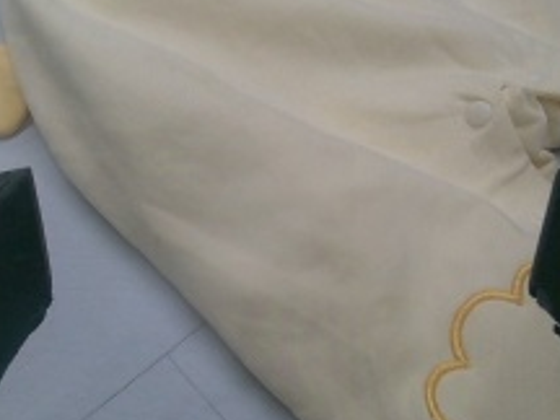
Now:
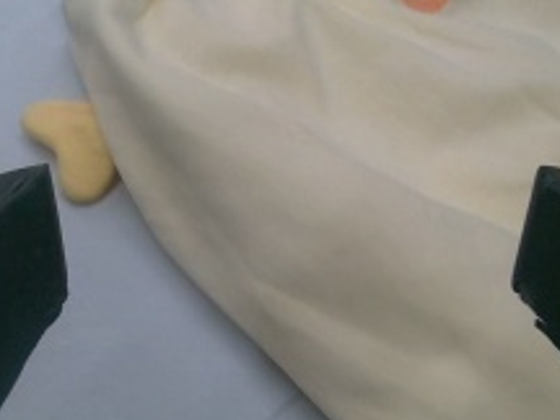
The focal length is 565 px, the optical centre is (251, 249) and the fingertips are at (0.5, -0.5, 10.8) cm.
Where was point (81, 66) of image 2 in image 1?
out of view
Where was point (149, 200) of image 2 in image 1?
[54, 133]
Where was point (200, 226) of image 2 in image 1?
[99, 155]
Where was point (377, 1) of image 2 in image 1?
out of view
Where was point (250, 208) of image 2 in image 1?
[147, 135]
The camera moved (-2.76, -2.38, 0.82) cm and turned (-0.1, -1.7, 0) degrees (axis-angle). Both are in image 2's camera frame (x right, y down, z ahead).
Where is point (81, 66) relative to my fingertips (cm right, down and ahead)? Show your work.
In image 1: out of view, so can't triangulate
Estimated depth: about 20.6 cm
Right of the camera = (x - centre x) * depth / focal length = (81 - 251) * 20.6 / 565 = -6.2 cm
Down from the camera = (y - centre y) * depth / focal length = (66 - 249) * 20.6 / 565 = -6.7 cm
Offset = (right, down, depth) - fingertips = (-6.2, -6.7, 20.6) - (0.5, -0.5, 10.8) = (-6.7, -6.2, 9.8) cm
If I closed now, would that point be between the fingertips? no
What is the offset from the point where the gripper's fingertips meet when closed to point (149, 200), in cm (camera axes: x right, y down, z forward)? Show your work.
In image 1: (54, 133)
Lens distortion: small
Corrected for the turn = (54, 133) rotated by (0.1, 1.7, 0) degrees = (73, 133)
Disparity in x = 73 - 149 = -76 px
Pixels from centre = 73 - 251 = -178 px
Depth = (focal length * move right - pixels from centre * move ahead) / disparity = (565 * (-2.76) - (-178) * 0.82) / (-76) = (-1559.4 - (-145.96)) / (-76) = -1413.44 / (-76) = 18.6 cm
Right of the camera = (x - centre x) * depth / focal length = (149 - 251) * 18.6 / 565 = -3.4 cm
Down from the camera = (y - centre y) * depth / focal length = (200 - 249) * 18.6 / 565 = -1.6 cm
Offset = (right, down, depth) - fingertips = (-3.4, -1.6, 18.6) - (0.5, -0.5, 10.8) = (-3.9, -1.1, 7.8) cm
If I closed now, would that point be between the fingertips? no
